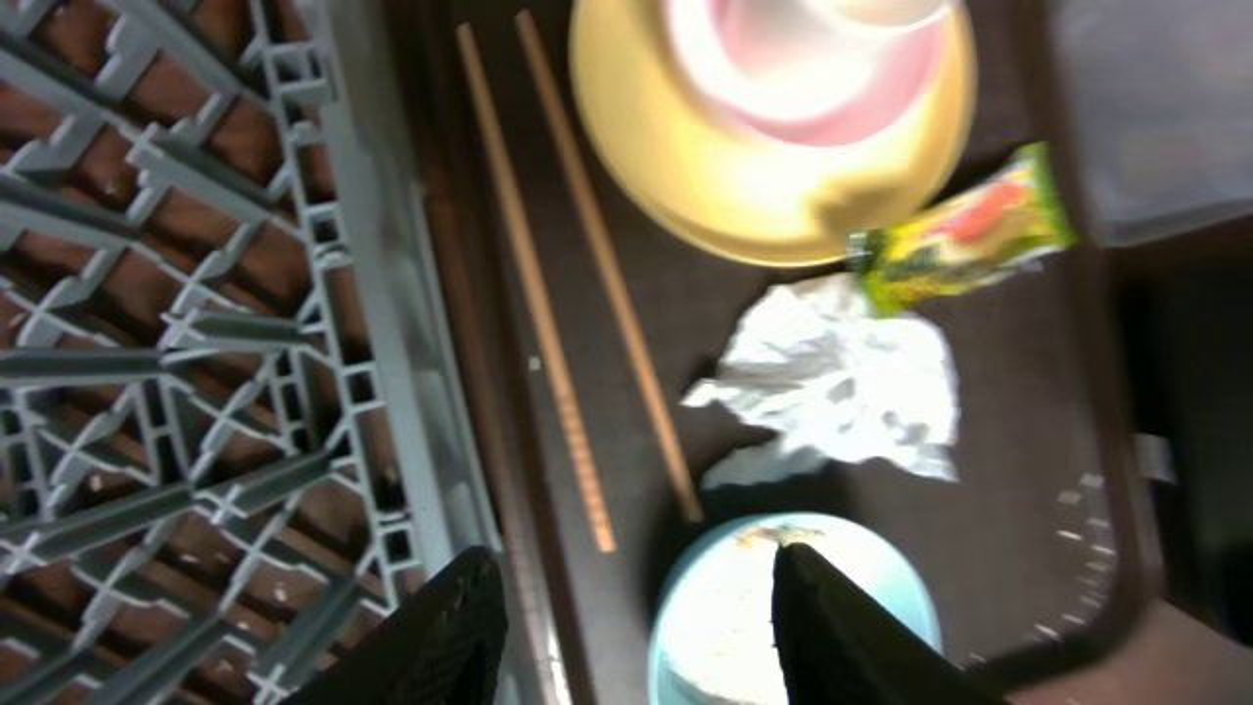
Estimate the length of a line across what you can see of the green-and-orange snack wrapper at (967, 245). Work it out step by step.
Real size ≈ 4.3 cm
Edge pixels: (946, 200), (987, 284)
Apparent size = √((987 − 946)² + (284 − 200)²) = 93 px
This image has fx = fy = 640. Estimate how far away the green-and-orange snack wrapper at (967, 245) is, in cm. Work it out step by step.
Distance = focal length × real size ÷ apparent size = 640 × 4.3 ÷ 93 = 29.6 cm
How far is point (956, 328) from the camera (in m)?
0.311
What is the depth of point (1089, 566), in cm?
32.1
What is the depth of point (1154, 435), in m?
0.302
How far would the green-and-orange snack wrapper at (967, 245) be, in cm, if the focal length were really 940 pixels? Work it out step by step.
Distance = focal length × real size ÷ apparent size = 940 × 4.3 ÷ 93 = 43.5 cm
